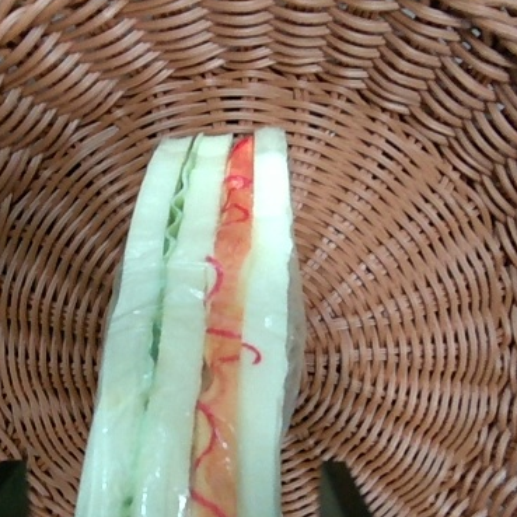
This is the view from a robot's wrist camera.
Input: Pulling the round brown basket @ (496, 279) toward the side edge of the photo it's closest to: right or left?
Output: Right.
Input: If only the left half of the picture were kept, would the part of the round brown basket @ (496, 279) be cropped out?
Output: Yes.
